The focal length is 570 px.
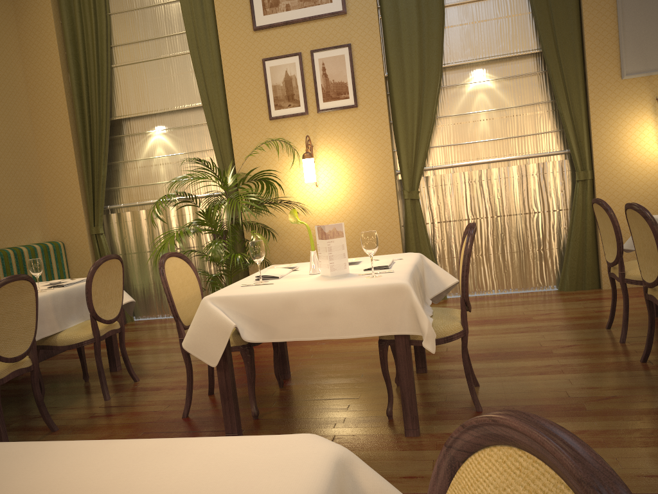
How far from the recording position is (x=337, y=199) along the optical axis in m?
5.82

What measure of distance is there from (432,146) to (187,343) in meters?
3.75

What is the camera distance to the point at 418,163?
564 cm

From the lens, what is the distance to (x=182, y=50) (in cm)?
612

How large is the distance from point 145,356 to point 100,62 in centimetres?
340

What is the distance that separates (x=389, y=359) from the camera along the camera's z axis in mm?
3980

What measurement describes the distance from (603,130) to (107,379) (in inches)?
187

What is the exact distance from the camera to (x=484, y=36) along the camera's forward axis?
5.47 meters

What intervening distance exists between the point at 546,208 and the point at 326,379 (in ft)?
10.2

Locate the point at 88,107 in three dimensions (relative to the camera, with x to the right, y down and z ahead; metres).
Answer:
(-2.65, -1.53, 6.27)

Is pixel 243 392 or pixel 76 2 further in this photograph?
pixel 76 2

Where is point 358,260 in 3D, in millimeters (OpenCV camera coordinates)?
(186, 86, 3556)

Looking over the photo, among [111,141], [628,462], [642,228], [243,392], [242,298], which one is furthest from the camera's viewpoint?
[111,141]

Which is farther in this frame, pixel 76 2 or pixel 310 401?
pixel 76 2

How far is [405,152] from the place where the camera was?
564cm

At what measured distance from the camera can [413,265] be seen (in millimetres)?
3140

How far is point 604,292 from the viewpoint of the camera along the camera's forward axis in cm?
526

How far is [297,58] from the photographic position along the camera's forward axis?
572cm

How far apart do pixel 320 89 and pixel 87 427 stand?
149 inches

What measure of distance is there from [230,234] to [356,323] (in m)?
3.02

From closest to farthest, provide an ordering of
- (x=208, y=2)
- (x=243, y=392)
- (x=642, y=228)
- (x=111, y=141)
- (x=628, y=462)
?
(x=628, y=462) < (x=642, y=228) < (x=243, y=392) < (x=208, y=2) < (x=111, y=141)

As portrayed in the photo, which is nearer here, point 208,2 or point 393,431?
point 393,431

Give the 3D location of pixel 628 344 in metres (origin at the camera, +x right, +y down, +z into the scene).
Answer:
(1.94, 0.63, 3.70)
